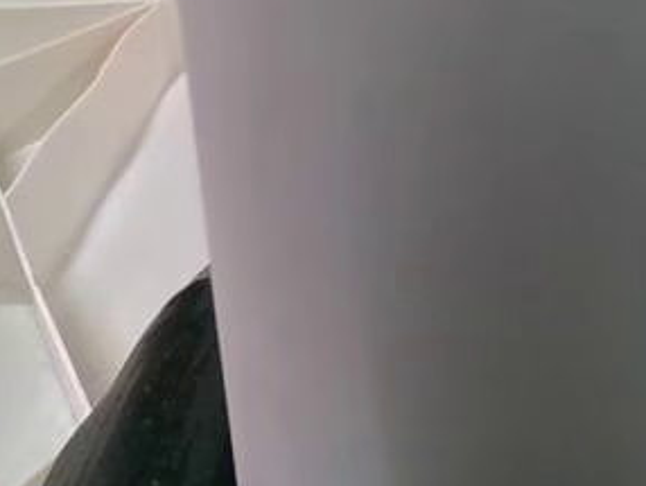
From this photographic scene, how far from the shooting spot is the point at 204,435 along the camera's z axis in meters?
0.063

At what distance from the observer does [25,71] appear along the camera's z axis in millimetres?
338

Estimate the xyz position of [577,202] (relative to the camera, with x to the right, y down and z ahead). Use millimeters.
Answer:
(15, -2, 52)

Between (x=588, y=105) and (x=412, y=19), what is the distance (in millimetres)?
11

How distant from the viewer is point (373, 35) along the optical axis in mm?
51

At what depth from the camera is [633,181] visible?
51mm

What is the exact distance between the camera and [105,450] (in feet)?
0.206

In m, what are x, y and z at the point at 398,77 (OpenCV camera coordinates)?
(0.004, -0.009, 0.051)

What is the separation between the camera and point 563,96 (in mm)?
49

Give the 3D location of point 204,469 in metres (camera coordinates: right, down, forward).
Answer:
(-0.007, 0.014, 0.060)

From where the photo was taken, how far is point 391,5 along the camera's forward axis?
50 millimetres

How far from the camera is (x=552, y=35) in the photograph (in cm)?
4.8

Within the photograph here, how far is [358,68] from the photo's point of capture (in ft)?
0.171
